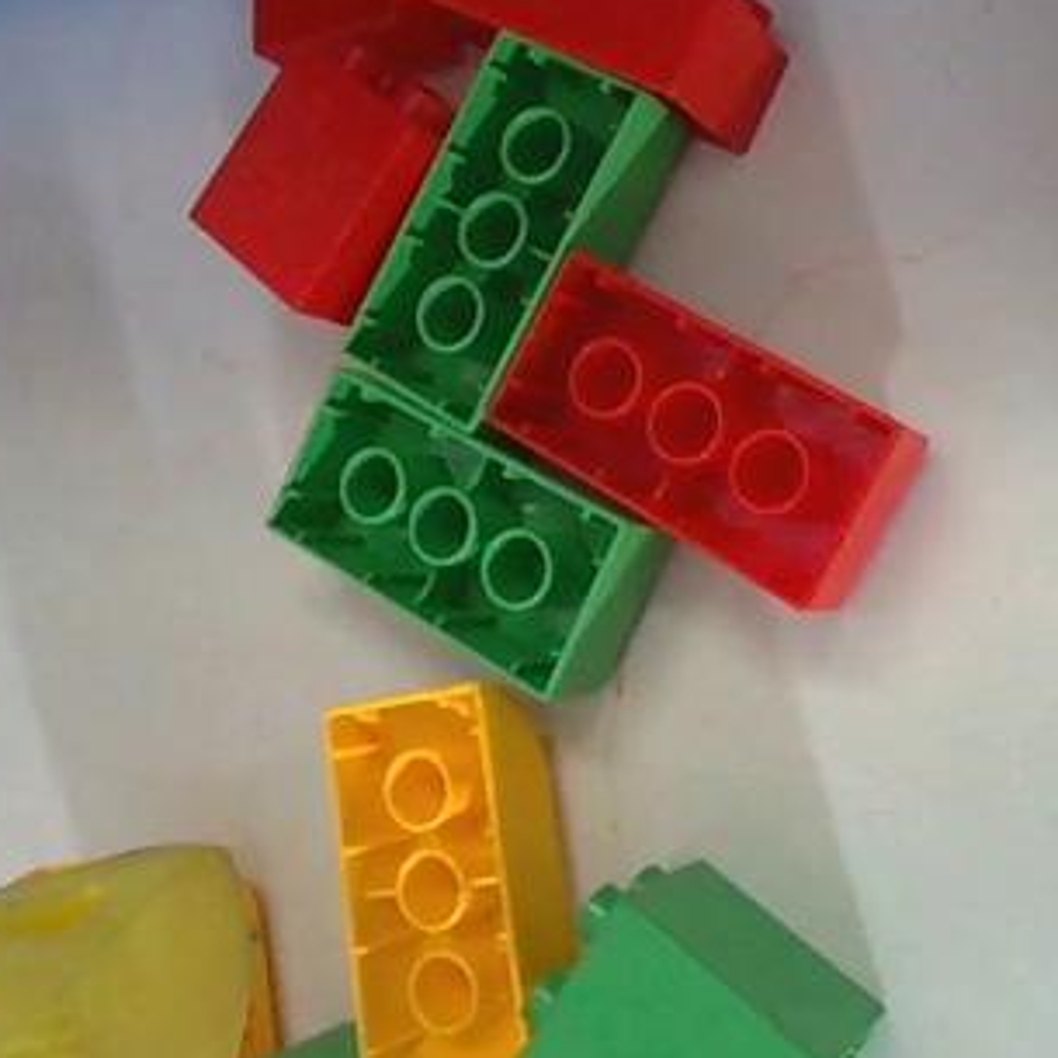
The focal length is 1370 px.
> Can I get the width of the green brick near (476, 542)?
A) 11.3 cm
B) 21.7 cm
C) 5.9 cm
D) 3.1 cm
D
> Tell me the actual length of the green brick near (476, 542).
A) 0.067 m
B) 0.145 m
A
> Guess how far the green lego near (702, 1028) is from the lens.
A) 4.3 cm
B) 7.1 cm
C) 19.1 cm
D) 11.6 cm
C
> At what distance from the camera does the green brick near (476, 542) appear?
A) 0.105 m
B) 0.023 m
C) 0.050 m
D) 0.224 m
D
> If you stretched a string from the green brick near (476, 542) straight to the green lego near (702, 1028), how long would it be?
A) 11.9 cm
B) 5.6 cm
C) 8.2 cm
C
